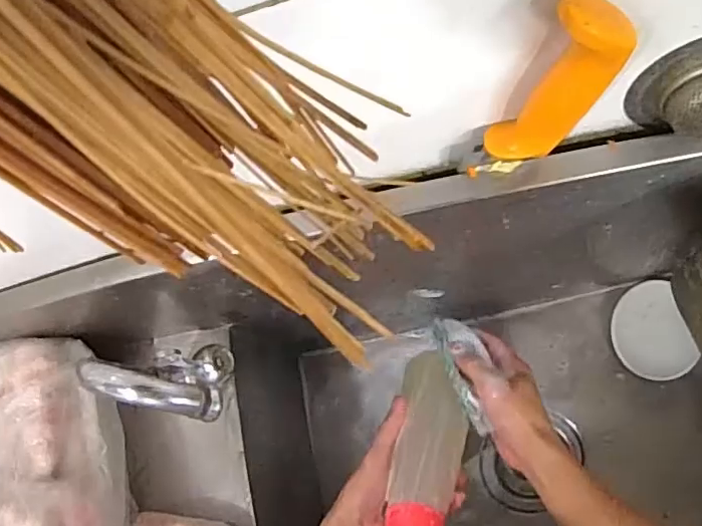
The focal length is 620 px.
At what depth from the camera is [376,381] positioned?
69.2 centimetres

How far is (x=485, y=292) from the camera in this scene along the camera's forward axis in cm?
62.8

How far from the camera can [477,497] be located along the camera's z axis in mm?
645

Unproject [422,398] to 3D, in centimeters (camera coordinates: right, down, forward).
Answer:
(6.2, 11.8, 53.5)

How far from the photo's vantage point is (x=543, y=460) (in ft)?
1.546

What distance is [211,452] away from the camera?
1.687 feet

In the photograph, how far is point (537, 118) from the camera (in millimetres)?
307

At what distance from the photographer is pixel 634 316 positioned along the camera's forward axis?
0.638 metres

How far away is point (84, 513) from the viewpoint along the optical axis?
418mm

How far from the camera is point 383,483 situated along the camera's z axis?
514 mm
